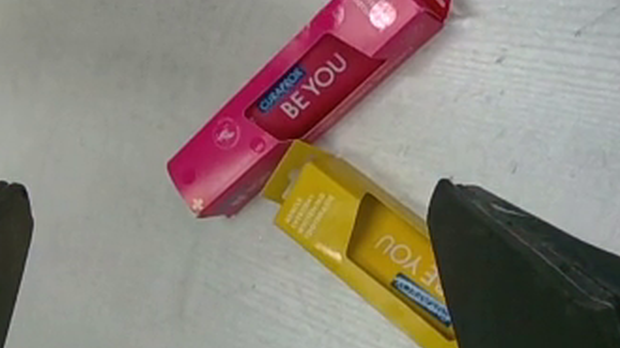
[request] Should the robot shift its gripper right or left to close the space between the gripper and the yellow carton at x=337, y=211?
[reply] right
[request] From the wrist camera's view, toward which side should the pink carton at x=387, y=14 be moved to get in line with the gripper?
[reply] left
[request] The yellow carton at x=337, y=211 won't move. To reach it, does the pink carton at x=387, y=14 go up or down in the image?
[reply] down
